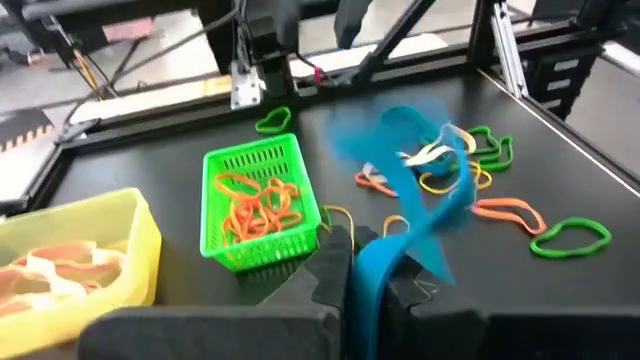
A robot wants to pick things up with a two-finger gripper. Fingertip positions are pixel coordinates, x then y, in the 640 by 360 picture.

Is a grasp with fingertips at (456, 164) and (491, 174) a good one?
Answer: No

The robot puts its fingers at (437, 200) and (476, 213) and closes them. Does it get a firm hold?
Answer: Yes

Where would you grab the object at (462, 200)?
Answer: [[448, 185], [486, 194]]

